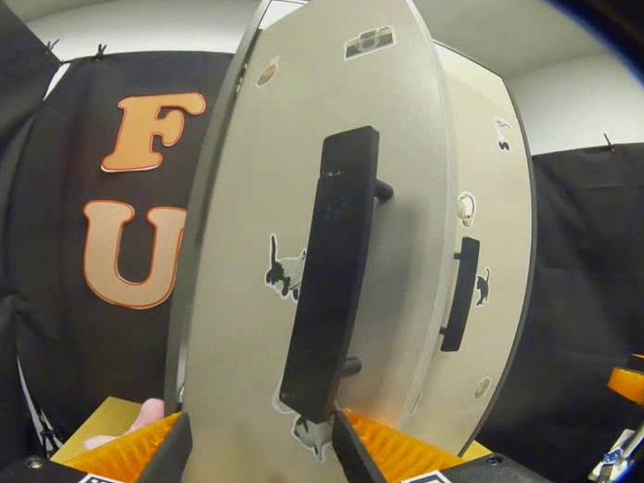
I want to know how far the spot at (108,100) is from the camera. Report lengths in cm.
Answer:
~64.0 centimeters
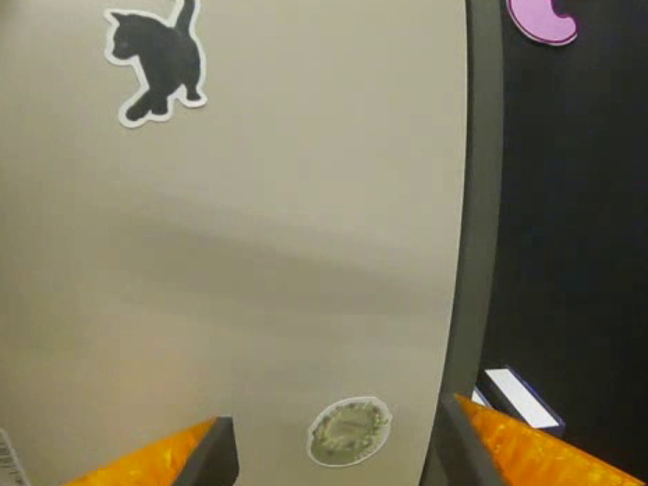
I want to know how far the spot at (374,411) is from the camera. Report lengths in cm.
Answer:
~21.7 centimeters
